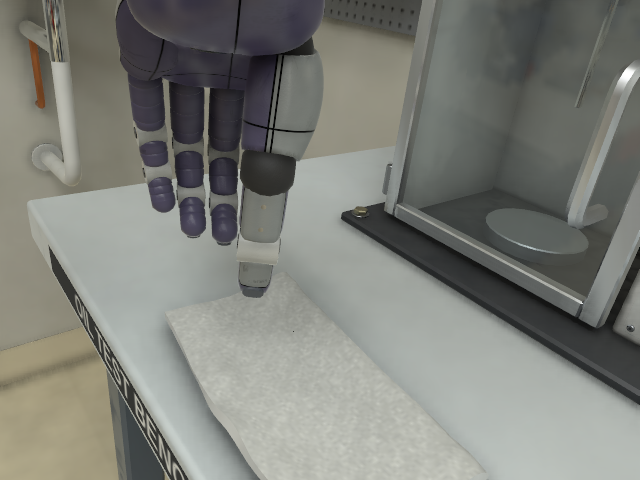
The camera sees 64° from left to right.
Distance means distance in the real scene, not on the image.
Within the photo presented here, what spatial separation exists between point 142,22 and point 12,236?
1.212 m

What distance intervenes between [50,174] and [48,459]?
64.7cm

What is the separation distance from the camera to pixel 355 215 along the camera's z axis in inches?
16.61

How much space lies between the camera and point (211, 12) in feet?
0.488

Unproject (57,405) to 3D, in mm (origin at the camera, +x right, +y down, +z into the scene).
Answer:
(-663, 418, 1283)

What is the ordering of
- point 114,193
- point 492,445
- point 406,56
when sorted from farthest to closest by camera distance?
1. point 406,56
2. point 114,193
3. point 492,445

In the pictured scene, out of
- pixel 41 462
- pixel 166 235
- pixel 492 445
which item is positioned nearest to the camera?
pixel 492 445

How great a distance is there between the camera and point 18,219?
3.840 ft

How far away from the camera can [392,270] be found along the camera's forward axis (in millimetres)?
366

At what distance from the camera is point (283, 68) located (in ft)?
0.595

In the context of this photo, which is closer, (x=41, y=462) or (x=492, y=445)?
(x=492, y=445)

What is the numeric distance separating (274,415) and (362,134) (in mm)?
957

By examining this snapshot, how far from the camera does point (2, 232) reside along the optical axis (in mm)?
1161

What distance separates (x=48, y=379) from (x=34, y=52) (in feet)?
2.738

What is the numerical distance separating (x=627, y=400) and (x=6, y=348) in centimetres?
140.8

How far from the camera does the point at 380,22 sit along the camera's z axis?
984mm

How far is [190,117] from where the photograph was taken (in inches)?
9.85

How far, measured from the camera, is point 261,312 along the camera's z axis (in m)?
0.287

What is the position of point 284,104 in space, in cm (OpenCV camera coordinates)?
(-1.3, -4.9, 18.3)

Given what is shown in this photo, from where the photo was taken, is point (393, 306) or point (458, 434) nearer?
point (458, 434)

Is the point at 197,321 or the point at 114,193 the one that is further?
the point at 114,193

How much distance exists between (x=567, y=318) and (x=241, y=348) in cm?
20.6

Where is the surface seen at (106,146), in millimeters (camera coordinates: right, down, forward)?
(-514, -225, 1223)
